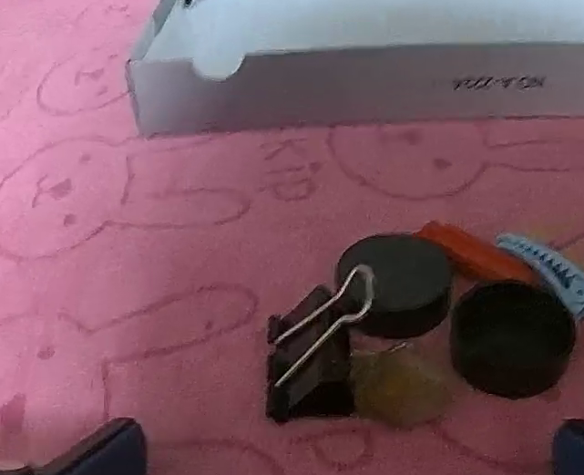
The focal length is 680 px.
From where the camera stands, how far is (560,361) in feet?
0.53

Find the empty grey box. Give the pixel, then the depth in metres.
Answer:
(461, 87), 0.260 metres

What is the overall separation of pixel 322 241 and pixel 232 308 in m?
0.04

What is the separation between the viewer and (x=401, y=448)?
15.9 centimetres

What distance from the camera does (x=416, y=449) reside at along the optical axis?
158 mm

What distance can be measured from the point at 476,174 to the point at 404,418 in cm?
11.3

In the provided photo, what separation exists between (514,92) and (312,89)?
81mm

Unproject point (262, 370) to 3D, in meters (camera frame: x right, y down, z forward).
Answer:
(-0.008, 0.036, 0.182)

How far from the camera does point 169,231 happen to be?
0.23 meters

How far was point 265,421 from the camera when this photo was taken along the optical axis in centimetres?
17.0

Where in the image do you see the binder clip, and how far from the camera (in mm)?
(311, 356), 167 mm

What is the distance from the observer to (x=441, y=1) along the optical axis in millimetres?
372

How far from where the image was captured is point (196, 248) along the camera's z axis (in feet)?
0.74

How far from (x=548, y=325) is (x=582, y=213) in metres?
0.07

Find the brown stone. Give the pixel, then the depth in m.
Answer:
(403, 389), 0.160 m

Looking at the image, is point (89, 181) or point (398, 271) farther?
point (89, 181)

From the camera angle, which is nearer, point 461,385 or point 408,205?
point 461,385

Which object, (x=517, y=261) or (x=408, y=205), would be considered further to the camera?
(x=408, y=205)

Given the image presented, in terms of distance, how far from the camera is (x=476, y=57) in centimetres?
25.2

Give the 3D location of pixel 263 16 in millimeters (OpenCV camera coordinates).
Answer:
(-17, -124, 370)
